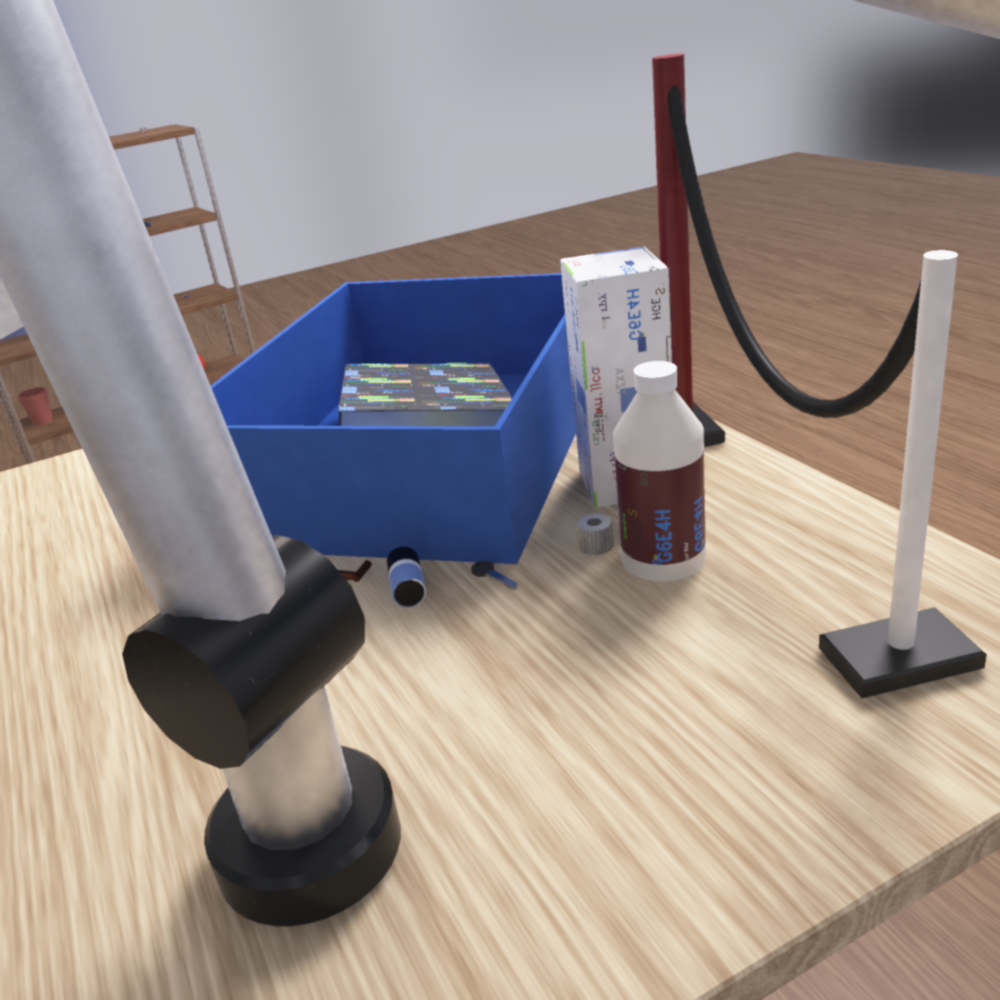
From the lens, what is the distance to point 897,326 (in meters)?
3.512

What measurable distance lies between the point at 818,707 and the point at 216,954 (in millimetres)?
369

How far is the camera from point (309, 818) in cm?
48.7

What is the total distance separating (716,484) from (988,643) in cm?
27.9

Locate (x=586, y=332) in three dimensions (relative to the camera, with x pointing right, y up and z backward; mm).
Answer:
(69, 133, -756)

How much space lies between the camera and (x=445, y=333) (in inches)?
44.18

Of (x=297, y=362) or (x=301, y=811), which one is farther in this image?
(x=297, y=362)

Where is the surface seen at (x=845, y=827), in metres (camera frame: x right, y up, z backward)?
(0.183, -0.173, -0.505)

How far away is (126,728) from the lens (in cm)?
64.8

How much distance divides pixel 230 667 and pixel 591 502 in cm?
47.6

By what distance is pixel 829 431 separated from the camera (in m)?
2.841

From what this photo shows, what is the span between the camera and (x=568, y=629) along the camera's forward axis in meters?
0.685

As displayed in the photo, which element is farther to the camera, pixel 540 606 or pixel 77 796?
pixel 540 606

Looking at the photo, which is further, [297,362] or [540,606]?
[297,362]

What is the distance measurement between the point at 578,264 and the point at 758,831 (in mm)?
461

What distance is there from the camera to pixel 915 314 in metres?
0.511

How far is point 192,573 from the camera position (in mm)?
417
